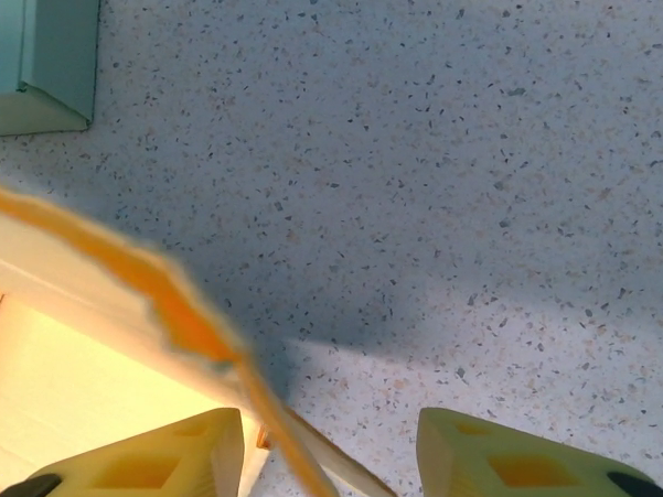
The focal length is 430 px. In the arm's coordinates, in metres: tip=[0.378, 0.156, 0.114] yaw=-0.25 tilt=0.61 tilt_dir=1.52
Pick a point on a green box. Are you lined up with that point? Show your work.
Green box: at (30, 46)
Going straight down, the gripper lands at: (360, 377)
Offset right in the picture ~ -0.139 m
Offset up in the picture ~ 0.146 m
Picture right, in the arm's axes = (cos(yaw), sin(yaw)) = (cos(-0.25), sin(-0.25)) = (0.969, -0.247)
Picture up, in the arm's axes = (-sin(yaw), cos(yaw)) = (0.247, 0.969)
Move = offset right * picture right + offset up * picture up = -0.139 * (0.969, -0.247) + 0.146 * (0.247, 0.969) = (-0.099, 0.176) m
Goal = tip + move = (0.378, 0.156) + (-0.099, 0.176) = (0.279, 0.332) m
Length of the move = sqrt((-0.099)**2 + 0.176**2) = 0.202 m
Lined up (within 0.02 m)? 0.202 >= 0.02, so no
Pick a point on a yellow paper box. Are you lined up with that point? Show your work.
Yellow paper box: at (52, 360)
Going straight down, the gripper lands at: (360, 377)
Offset right in the picture ~ -0.150 m
Offset up in the picture ~ 0.007 m
Picture right, in the arm's axes = (cos(yaw), sin(yaw)) = (cos(-0.25), sin(-0.25)) = (0.969, -0.247)
Picture up, in the arm's axes = (-sin(yaw), cos(yaw)) = (0.247, 0.969)
Move = offset right * picture right + offset up * picture up = -0.150 * (0.969, -0.247) + 0.007 * (0.247, 0.969) = (-0.144, 0.044) m
Goal = tip + move = (0.378, 0.156) + (-0.144, 0.044) = (0.234, 0.200) m
Length of the move = sqrt((-0.144)**2 + 0.044**2) = 0.151 m
Lined up (within 0.02 m)? 0.151 >= 0.02, so no
